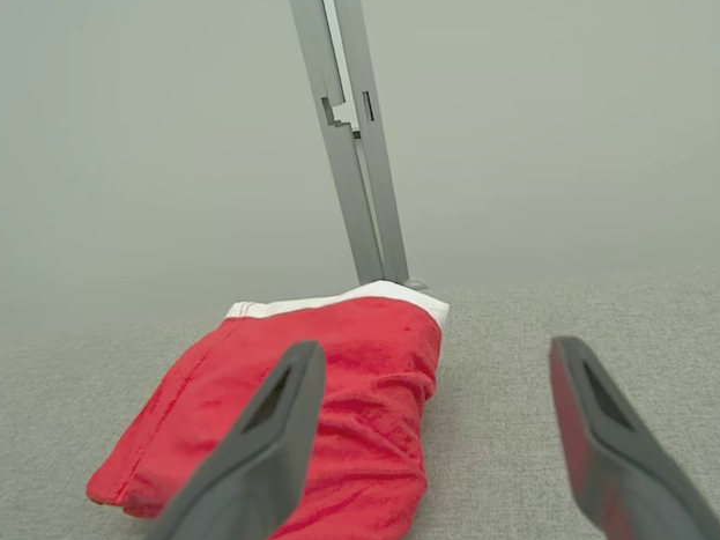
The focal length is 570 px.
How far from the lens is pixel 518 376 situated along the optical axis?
34.8 centimetres

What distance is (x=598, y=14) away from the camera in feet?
2.07

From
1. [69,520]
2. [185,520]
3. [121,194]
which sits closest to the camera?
[185,520]

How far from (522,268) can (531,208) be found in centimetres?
8.7

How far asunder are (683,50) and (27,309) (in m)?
1.04

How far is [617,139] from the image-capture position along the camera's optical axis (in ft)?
2.24

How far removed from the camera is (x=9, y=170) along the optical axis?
0.89 metres

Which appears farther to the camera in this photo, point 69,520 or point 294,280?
point 294,280

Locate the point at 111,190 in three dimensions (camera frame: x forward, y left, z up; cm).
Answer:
(86.6, 35.4, 11.3)

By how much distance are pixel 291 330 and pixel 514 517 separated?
158 millimetres

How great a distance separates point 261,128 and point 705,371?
2.020 feet

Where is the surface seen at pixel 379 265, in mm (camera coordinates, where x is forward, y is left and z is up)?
(829, -30, 6)

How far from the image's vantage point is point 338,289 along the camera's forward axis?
2.817 feet

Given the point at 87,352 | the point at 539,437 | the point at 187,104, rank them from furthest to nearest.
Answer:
the point at 187,104 > the point at 87,352 > the point at 539,437

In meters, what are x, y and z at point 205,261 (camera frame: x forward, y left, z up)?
(0.887, 0.230, 0.011)

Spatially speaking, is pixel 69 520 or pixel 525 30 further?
pixel 525 30

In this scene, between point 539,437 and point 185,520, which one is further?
point 539,437

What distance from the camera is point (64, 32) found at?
778 mm

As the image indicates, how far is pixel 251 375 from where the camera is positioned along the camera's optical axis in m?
0.31

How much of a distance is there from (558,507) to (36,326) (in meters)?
1.00

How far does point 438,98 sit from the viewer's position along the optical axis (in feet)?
2.33

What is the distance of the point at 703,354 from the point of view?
0.33 m

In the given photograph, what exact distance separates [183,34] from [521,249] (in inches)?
20.07
